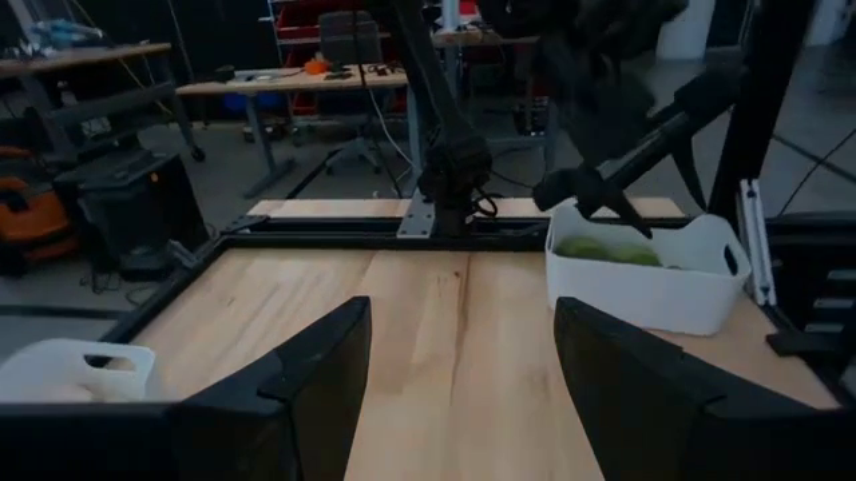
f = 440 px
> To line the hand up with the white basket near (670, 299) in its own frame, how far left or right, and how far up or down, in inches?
9.1 in right and 5.8 in down
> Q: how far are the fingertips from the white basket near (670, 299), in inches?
approximately 15.9 in
